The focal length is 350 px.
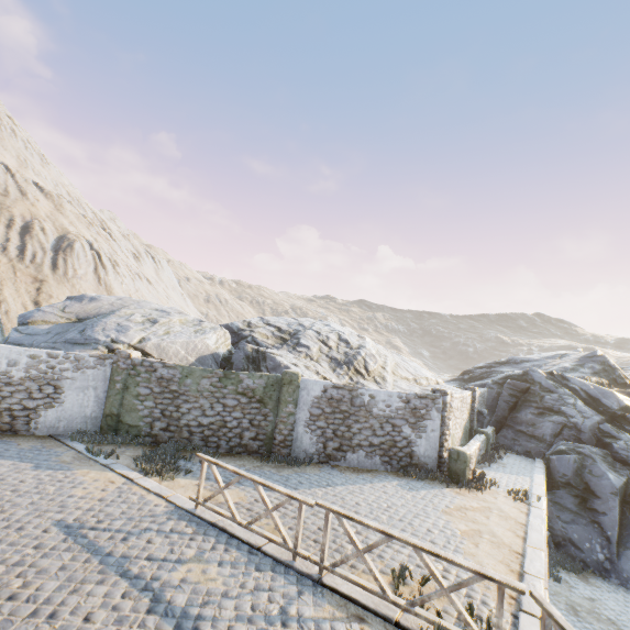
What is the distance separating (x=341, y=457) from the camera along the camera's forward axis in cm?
1317

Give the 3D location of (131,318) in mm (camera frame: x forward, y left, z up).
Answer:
(16874, 8711, -165)

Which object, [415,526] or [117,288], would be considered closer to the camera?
[415,526]

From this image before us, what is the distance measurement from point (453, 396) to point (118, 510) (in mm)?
11492

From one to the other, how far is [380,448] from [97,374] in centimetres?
1089

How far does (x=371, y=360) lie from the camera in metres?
22.3

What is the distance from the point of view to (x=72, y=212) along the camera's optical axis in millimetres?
48141

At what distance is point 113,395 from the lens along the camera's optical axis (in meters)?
13.1

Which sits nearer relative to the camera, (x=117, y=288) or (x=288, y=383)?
(x=288, y=383)

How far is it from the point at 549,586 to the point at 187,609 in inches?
547

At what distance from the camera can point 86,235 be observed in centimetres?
4523

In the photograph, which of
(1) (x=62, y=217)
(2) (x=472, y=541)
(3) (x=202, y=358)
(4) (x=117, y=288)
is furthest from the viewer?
(1) (x=62, y=217)

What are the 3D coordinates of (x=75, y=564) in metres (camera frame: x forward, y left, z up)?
(6.12, 4.08, -4.26)

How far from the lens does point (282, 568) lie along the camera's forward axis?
21.8 ft

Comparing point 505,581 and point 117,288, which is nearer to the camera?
point 505,581

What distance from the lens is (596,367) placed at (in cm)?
2445

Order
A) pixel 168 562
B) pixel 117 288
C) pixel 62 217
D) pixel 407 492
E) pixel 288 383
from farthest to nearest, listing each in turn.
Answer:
pixel 62 217
pixel 117 288
pixel 288 383
pixel 407 492
pixel 168 562

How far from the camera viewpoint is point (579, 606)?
11858 mm

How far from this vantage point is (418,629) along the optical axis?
5.46m

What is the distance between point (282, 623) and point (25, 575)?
416 centimetres

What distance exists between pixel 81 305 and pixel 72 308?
20.4 inches

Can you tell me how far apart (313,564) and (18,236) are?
43975mm

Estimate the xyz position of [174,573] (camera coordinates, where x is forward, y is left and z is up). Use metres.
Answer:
(6.19, 2.43, -4.47)
